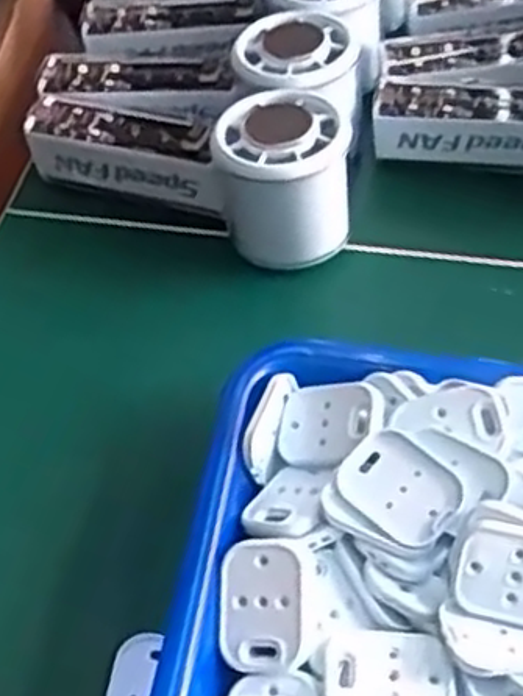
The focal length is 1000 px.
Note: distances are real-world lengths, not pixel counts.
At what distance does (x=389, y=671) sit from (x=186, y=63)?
303 millimetres

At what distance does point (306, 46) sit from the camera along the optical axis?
0.445 meters

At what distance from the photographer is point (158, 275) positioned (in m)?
0.464

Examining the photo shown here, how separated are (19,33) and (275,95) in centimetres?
22.0

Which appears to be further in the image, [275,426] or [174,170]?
[174,170]

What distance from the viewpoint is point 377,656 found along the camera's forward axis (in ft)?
1.001

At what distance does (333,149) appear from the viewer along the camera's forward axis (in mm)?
405

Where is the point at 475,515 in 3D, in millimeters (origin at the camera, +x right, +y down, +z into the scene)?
(67, 52, 309)

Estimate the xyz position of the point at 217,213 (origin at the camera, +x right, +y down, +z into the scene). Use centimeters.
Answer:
(-1.9, -6.0, 44.5)

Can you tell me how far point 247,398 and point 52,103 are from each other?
0.659ft

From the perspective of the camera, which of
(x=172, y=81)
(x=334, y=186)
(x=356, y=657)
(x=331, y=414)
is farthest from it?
(x=172, y=81)

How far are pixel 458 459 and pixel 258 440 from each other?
0.234 feet

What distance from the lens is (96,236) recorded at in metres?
0.472

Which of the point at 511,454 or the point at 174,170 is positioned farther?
the point at 174,170

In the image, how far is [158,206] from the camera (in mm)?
460

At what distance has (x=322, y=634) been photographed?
0.314 metres

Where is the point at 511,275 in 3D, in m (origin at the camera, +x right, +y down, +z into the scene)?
(0.112, -0.033, 0.442)

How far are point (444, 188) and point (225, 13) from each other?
0.143 metres

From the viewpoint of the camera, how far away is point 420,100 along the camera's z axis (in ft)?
1.507

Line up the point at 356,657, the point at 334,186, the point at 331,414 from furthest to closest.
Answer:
the point at 334,186
the point at 331,414
the point at 356,657

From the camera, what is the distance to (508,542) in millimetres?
302

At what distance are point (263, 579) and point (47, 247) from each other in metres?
0.220
